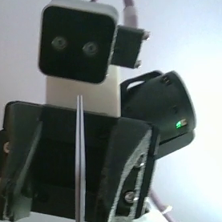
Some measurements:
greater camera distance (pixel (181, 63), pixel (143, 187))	Pixel (181, 63)
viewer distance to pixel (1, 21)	636 millimetres
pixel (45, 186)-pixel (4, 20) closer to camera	Pixel (45, 186)
